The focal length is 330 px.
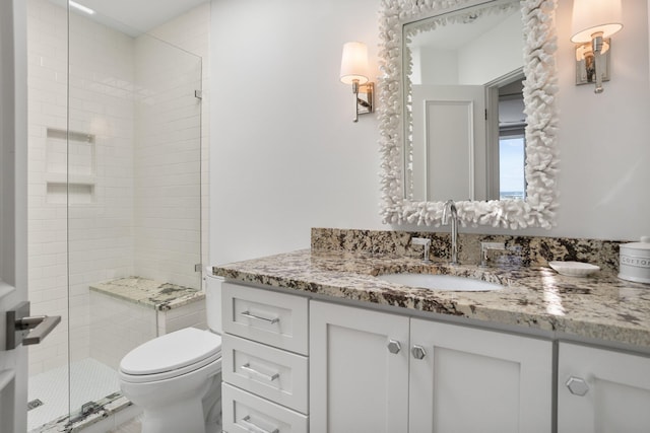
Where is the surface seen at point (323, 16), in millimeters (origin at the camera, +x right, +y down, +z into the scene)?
(-8, -1043, 1696)

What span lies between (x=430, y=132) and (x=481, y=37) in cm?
41

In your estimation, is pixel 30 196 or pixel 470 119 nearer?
pixel 470 119

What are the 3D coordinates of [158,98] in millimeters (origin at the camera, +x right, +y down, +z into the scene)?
(-1193, -847, 2338)

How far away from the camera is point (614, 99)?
1.07 metres

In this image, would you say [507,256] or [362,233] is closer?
[507,256]

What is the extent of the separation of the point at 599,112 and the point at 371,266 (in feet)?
3.06

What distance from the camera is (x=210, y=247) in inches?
87.1

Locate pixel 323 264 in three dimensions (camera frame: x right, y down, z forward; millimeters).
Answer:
(-6, 184, 1251)

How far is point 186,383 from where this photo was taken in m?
1.42

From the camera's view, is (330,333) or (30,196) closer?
(330,333)

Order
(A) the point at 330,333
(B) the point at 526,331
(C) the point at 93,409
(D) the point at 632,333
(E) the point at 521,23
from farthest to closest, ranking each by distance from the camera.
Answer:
(C) the point at 93,409 → (E) the point at 521,23 → (A) the point at 330,333 → (B) the point at 526,331 → (D) the point at 632,333

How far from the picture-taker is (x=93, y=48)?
7.14ft

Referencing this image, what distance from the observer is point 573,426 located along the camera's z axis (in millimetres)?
646

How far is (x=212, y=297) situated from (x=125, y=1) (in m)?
2.03

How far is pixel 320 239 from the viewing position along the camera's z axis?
65.5 inches

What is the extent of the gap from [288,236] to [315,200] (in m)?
0.27

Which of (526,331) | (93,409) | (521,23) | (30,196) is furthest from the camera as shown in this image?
(30,196)

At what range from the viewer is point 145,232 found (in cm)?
236

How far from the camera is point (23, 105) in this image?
65 cm

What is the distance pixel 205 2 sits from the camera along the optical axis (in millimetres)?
2213

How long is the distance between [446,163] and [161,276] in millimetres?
2076

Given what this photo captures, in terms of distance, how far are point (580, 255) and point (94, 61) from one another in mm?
2882
